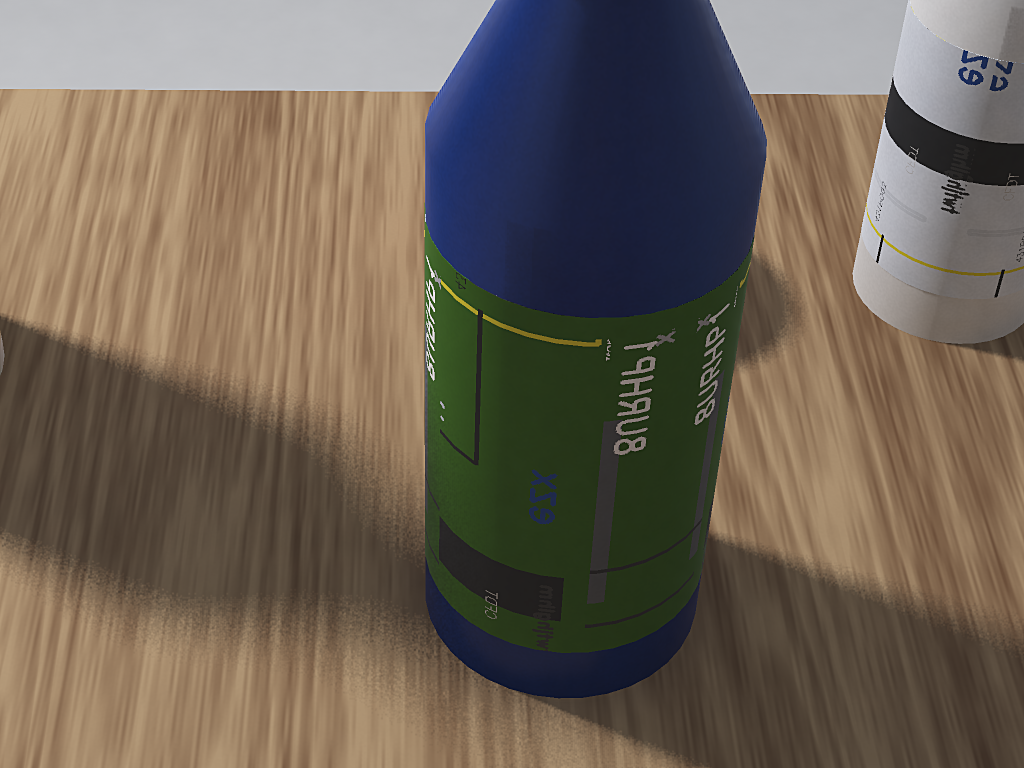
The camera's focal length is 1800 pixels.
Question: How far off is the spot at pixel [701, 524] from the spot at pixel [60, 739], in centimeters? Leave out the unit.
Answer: 13.6

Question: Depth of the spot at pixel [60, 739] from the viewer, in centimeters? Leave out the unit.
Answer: 36.3

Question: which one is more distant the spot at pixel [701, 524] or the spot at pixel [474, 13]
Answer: spot at pixel [474, 13]

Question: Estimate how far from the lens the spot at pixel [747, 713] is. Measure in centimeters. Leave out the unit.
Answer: 37.3

